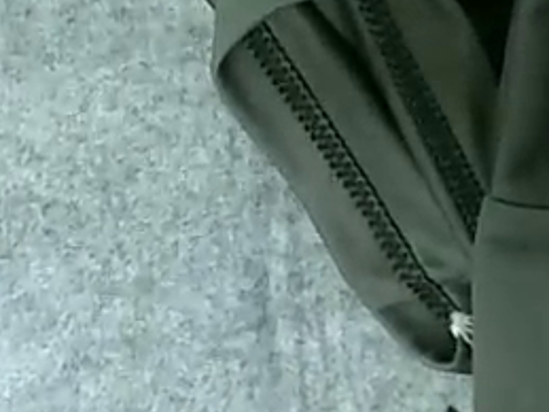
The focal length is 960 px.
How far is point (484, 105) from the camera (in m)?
0.19
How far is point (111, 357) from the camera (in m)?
0.23
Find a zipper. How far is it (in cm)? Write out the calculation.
Pixel: (266, 49)
Endpoints: (250, 32), (465, 343)
Apparent size = sqrt((465 - 250)^2 + (343 - 32)^2) = 378 px
Physical size: about 8.0 cm
Depth = focal length * physical size / apparent size = 960 * 8.0 / 378 = 20.3 cm
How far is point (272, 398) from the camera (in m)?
0.22
